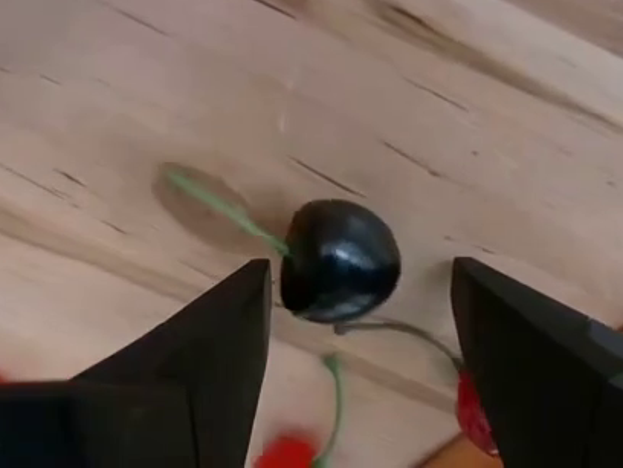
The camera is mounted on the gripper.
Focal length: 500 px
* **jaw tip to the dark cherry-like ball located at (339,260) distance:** 1.4 cm
